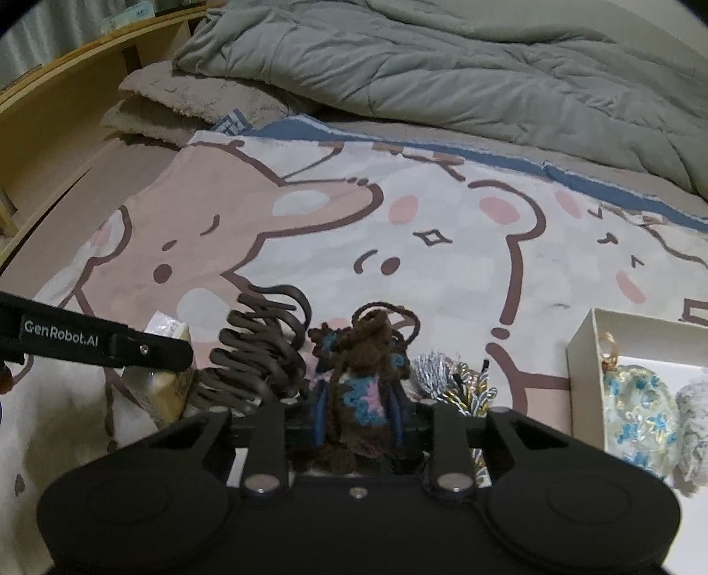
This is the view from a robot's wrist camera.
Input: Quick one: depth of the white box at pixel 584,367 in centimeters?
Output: 18.6
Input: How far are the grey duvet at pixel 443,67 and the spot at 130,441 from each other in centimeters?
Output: 70.6
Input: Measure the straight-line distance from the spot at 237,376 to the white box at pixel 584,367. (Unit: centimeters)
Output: 22.7
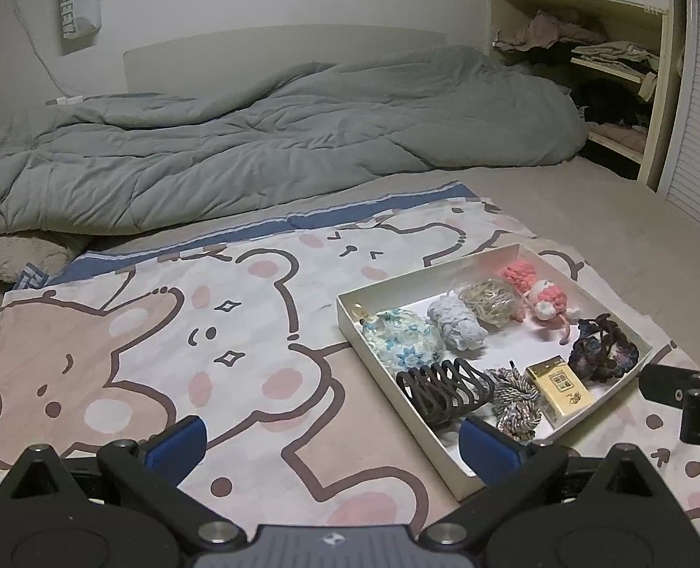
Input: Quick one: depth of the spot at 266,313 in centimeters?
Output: 50.9
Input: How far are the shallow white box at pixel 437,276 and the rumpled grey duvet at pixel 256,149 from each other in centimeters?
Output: 54.0
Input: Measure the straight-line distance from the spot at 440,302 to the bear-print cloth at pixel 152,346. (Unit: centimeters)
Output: 37.5
